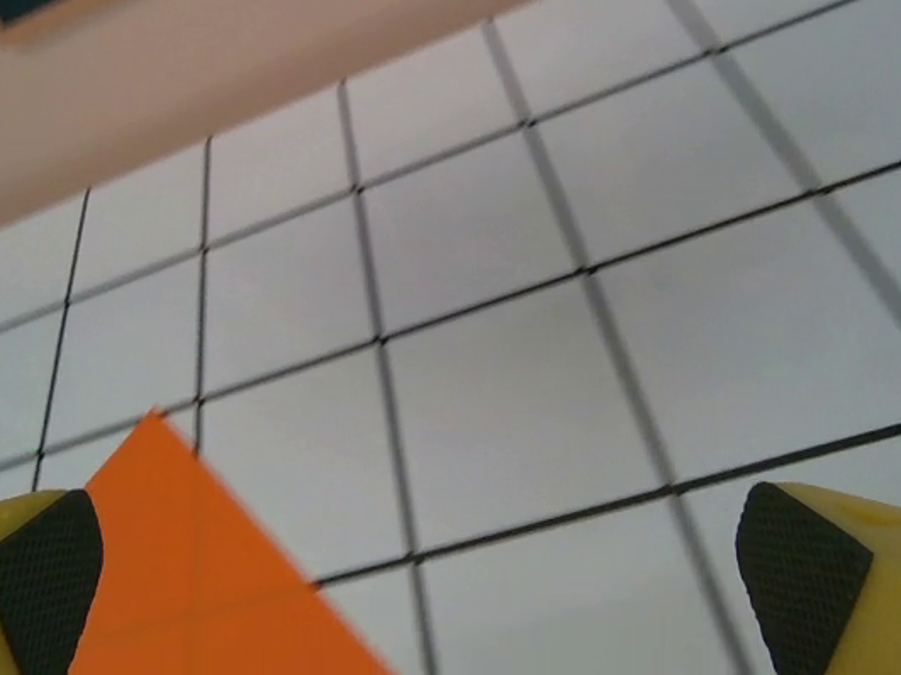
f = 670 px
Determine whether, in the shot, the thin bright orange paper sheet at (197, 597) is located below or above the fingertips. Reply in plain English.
The thin bright orange paper sheet at (197, 597) appears below the fingertips in the shot.
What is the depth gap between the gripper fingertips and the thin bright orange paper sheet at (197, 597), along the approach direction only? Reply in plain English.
12.4 cm.
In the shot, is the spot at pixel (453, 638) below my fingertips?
Yes.
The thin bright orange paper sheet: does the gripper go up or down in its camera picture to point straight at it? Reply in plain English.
The answer is down.
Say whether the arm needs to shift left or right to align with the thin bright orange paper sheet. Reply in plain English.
I'd say left.
